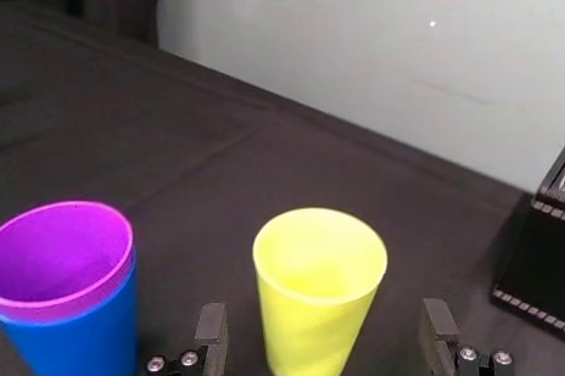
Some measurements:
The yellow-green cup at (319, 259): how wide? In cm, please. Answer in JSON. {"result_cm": 5.5}
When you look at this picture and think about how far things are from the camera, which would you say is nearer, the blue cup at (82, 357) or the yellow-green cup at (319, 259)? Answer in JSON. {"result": "blue cup"}
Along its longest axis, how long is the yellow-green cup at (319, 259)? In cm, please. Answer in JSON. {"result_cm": 9.2}
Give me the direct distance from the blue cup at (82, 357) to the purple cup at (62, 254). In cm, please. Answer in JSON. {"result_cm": 5.6}
